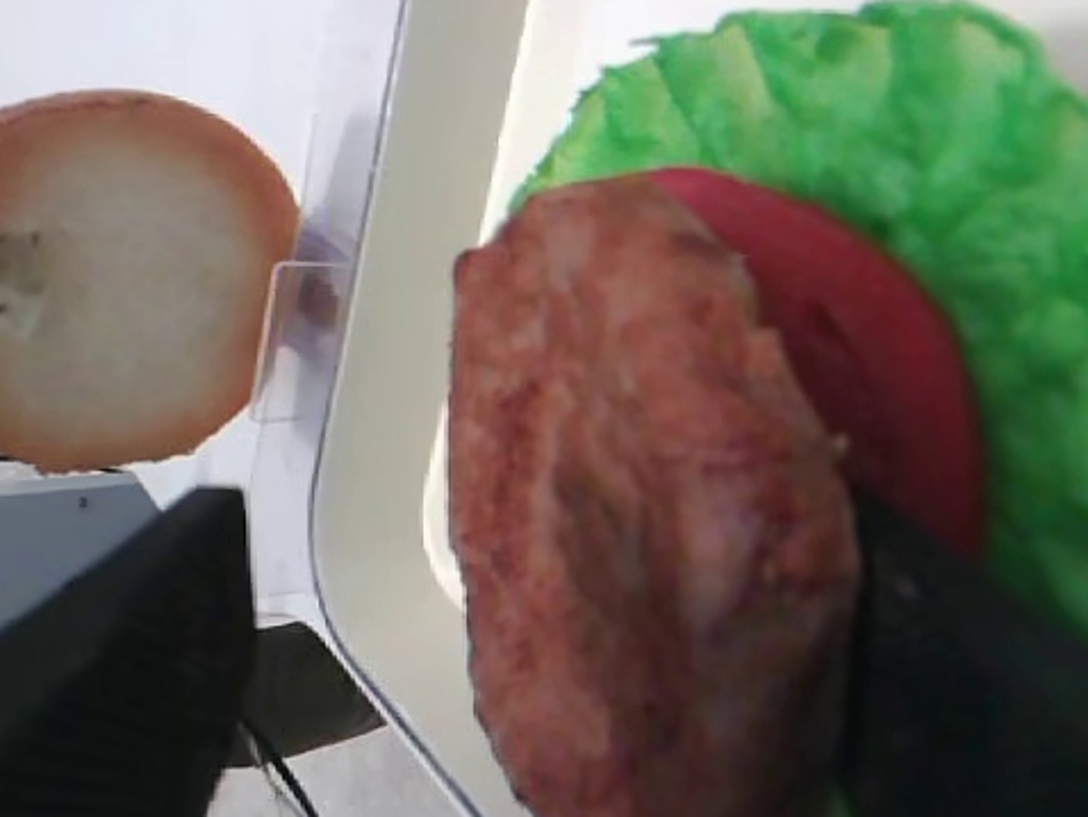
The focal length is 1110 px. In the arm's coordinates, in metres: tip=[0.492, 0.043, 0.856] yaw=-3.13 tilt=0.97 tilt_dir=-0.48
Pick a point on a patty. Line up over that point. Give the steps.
Patty: pixel (652, 547)
Where the gripper would land: (525, 556)
Error right in the picture: about 0.022 m
Error up in the picture: about 0.005 m
Picture right, in the arm's axes = (cos(yaw), sin(yaw)) = (cos(-3.13), sin(-3.13)) = (-1.000, -0.012)
Picture up, in the arm's axes = (-sin(yaw), cos(yaw)) = (0.012, -1.000)
Move = error right * picture right + error up * picture up = 0.022 * (-1.000, -0.012) + 0.005 * (0.012, -1.000) = (-0.022, -0.005) m
New position = tip + move = (0.492, 0.043) + (-0.022, -0.005) = (0.470, 0.038) m
Length of the move = sqrt((-0.022)^2 + (-0.005)^2) = 0.023 m
Already lined up (within 0.02 m)? 0.023 >= 0.02, so no
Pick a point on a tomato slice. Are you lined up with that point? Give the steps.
Tomato slice: pixel (888, 388)
Where the gripper would land: (525, 556)
Error right in the picture: about 0.025 m
Error up in the picture: about 0.019 m
Picture right, in the arm's axes = (cos(yaw), sin(yaw)) = (cos(-3.13), sin(-3.13)) = (-1.000, -0.012)
Picture up, in the arm's axes = (-sin(yaw), cos(yaw)) = (0.012, -1.000)
Move = error right * picture right + error up * picture up = 0.025 * (-1.000, -0.012) + 0.019 * (0.012, -1.000) = (-0.025, -0.019) m
New position = tip + move = (0.492, 0.043) + (-0.025, -0.019) = (0.467, 0.024) m
Length of the move = sqrt((-0.025)^2 + (-0.019)^2) = 0.031 m
Lined up (within 0.02 m)? 0.031 >= 0.02, so no
